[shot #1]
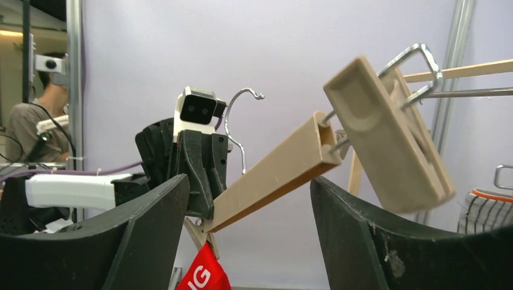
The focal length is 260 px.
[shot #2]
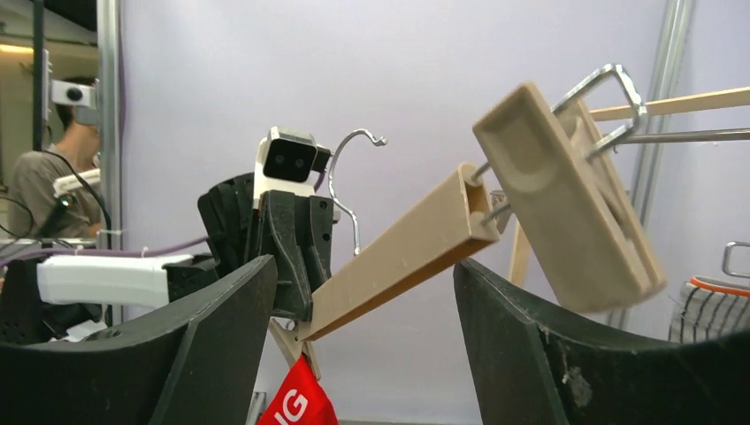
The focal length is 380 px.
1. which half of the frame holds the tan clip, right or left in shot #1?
Right.
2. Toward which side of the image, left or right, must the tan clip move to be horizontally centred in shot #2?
Left.
